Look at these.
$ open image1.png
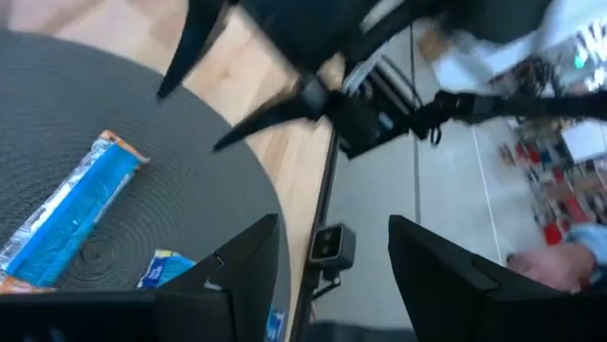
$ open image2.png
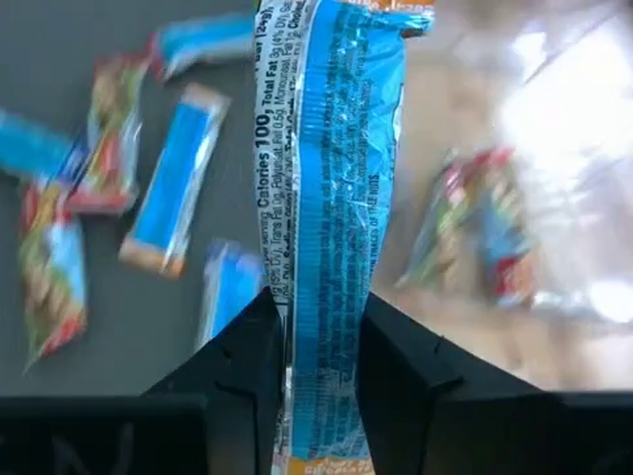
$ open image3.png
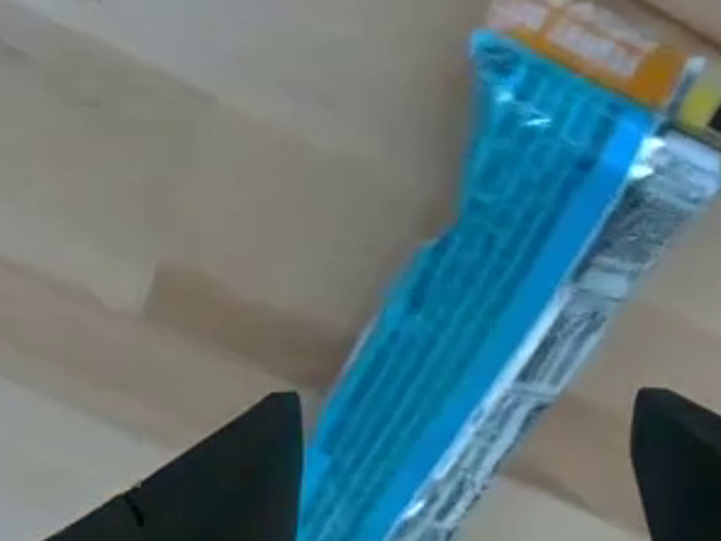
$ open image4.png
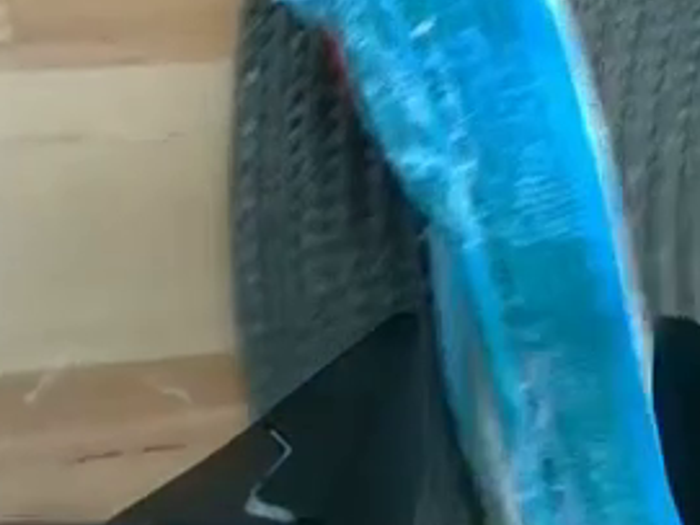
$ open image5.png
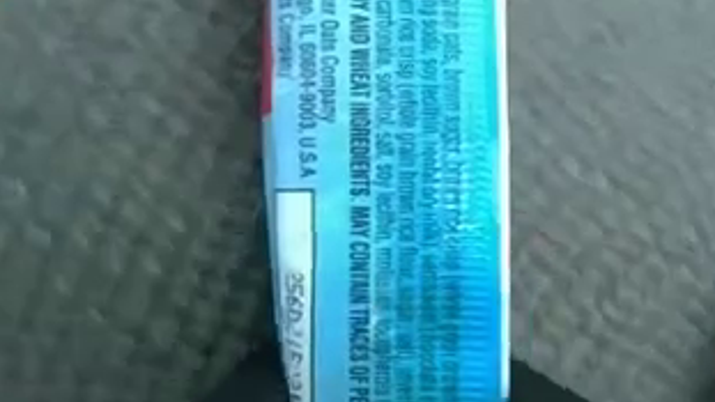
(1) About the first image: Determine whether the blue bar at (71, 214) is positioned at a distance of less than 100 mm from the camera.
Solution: nope
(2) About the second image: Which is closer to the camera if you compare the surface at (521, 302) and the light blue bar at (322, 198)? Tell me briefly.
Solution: The light blue bar at (322, 198), it seems.
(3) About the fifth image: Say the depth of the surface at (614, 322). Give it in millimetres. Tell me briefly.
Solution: 120 mm, roughly.
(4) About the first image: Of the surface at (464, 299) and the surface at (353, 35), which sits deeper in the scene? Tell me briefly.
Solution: The surface at (353, 35) is the more distant one.
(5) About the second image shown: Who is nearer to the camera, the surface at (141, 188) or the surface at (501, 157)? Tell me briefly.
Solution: The nearer one is the surface at (141, 188).
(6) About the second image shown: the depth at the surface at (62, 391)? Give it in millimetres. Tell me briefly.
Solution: It's 244 mm away.
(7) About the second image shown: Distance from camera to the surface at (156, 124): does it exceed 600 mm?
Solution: nope
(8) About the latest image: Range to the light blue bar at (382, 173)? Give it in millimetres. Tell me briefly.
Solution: Depth: 89 mm.
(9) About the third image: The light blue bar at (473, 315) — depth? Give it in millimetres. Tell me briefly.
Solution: I'd estimate 131 mm.
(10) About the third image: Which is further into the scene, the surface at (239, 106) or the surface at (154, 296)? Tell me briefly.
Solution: Probably the surface at (154, 296).
